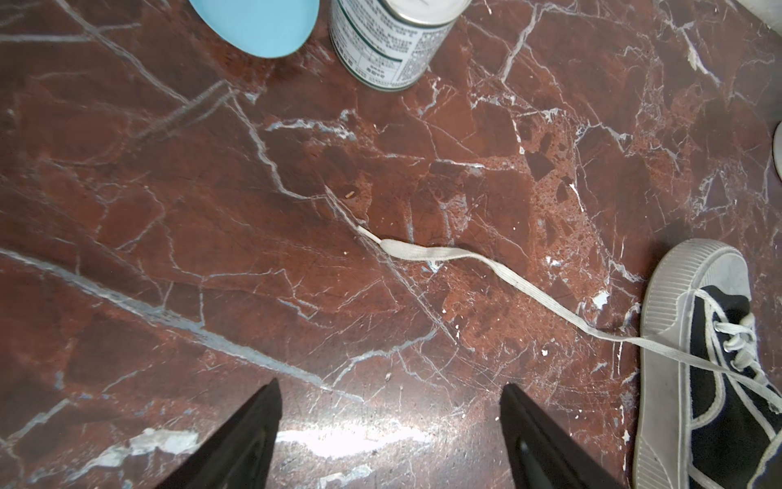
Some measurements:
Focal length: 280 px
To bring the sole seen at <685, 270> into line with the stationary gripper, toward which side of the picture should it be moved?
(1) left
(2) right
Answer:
1
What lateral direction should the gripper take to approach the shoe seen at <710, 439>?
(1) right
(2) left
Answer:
1
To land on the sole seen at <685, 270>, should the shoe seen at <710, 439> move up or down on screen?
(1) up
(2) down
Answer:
1
